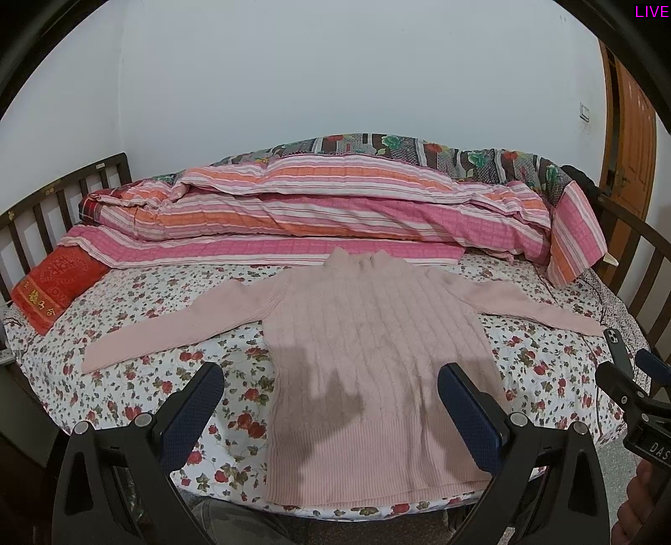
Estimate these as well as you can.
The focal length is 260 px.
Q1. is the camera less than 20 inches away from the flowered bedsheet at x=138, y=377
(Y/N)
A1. Y.

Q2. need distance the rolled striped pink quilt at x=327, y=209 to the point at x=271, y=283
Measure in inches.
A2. 8.9 inches.

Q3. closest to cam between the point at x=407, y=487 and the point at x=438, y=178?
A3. The point at x=407, y=487.

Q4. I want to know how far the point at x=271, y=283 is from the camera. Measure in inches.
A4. 19.8 inches.

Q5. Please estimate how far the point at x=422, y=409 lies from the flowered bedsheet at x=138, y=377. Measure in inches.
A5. 16.3 inches.

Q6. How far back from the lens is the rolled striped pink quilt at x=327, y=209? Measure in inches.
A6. 23.3 inches.

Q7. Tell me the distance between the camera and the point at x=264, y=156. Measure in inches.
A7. 26.3 inches.

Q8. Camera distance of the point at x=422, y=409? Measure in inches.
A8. 11.3 inches.

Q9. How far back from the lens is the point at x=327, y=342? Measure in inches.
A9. 14.9 inches.

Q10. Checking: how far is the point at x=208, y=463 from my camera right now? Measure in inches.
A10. 9.2 inches.

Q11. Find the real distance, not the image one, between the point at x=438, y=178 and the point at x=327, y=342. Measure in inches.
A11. 21.3 inches.

